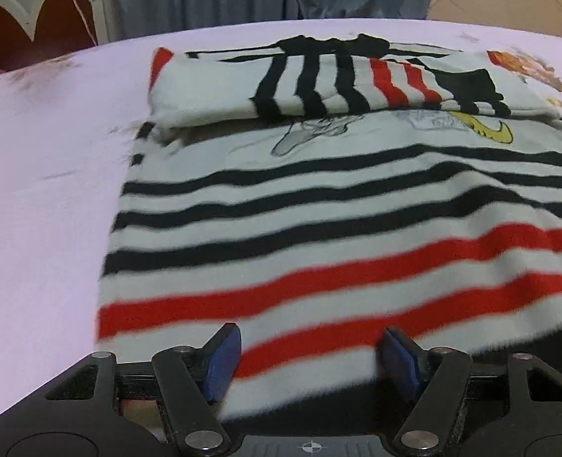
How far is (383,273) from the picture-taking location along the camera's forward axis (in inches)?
6.89

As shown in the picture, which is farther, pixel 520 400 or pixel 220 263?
pixel 220 263

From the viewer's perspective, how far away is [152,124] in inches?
11.44

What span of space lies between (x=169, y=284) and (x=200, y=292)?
0.057 ft

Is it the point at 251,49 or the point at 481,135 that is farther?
the point at 251,49

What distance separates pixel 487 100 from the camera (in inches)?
12.76

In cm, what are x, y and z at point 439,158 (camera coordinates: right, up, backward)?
(11.1, 5.1, -24.1)

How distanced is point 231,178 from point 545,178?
241 millimetres

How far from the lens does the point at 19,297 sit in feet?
0.57

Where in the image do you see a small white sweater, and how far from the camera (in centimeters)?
(361,220), 20.4 centimeters

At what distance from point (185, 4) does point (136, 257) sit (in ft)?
5.13

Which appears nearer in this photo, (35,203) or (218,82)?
(35,203)

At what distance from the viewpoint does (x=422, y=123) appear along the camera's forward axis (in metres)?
0.29

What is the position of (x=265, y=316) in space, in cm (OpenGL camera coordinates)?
(-0.7, -3.9, -16.0)

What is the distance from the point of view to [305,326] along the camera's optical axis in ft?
0.51

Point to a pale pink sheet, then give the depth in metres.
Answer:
[17, 224], 0.220 metres

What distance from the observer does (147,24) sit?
54.07 inches

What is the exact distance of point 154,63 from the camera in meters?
0.37

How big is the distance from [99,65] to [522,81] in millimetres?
625
